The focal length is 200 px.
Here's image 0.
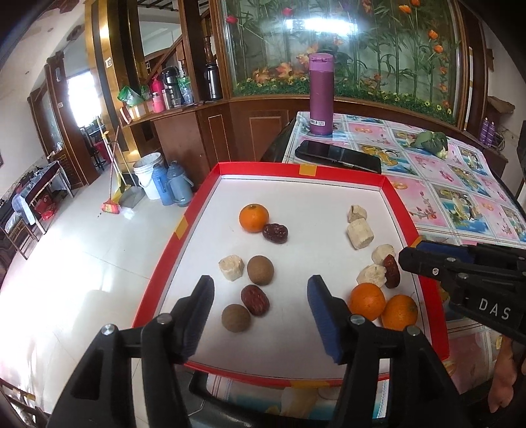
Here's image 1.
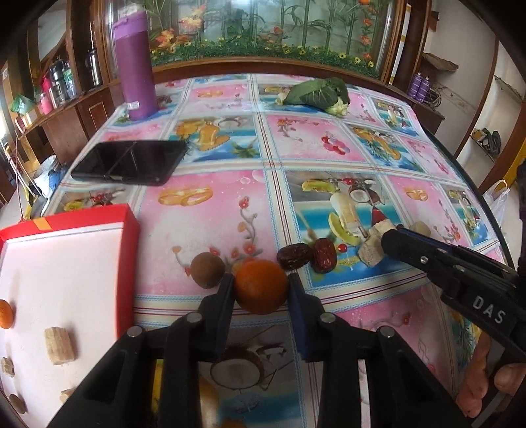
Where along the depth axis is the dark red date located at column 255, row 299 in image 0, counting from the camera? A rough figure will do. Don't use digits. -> fifteen centimetres
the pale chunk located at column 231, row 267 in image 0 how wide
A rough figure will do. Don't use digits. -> two centimetres
